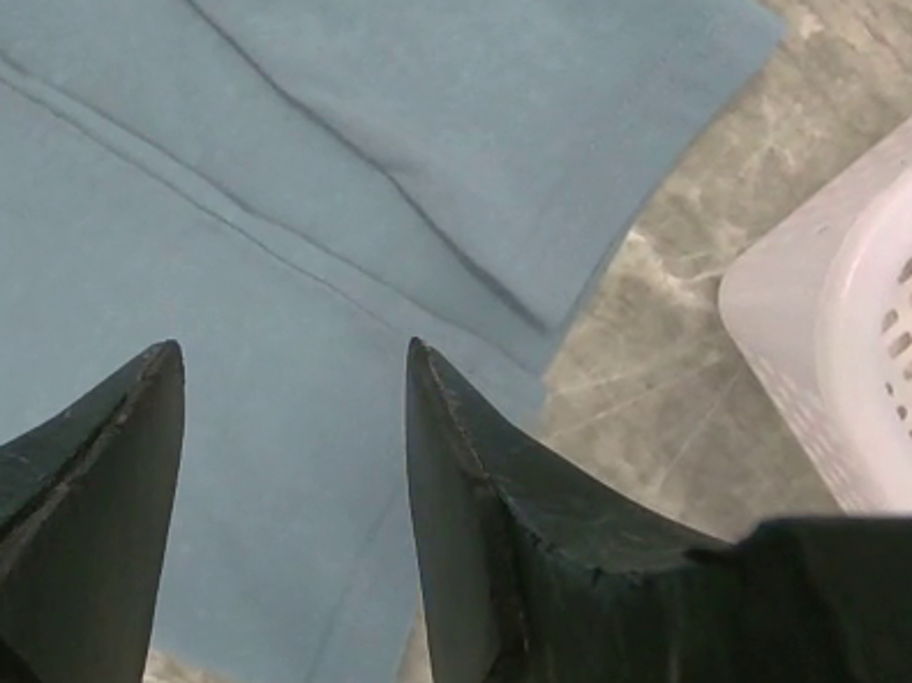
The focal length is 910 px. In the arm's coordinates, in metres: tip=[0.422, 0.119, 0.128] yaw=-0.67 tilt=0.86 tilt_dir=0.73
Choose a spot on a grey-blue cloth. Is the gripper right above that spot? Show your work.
Grey-blue cloth: pixel (19, 42)
Spot straight below the gripper: (232, 307)
Offset right in the image ≈ -0.058 m
Offset up in the image ≈ 0.073 m
Image right, in the arm's axes = (cos(yaw), sin(yaw)) = (cos(-0.67), sin(-0.67)) = (0.784, -0.621)
Image up, in the arm's axes = (-sin(yaw), cos(yaw)) = (0.621, 0.784)
Move = offset right × image right + offset up × image up = -0.058 × (0.784, -0.621) + 0.073 × (0.621, 0.784) = (0.000, 0.093) m
Goal = tip + move = (0.422, 0.119) + (0.000, 0.093) = (0.422, 0.212) m
Distance to move = √(0.000² + 0.093²) = 0.093 m
Lined up (within 0.02 m)? 0.093 ≥ 0.02, so no
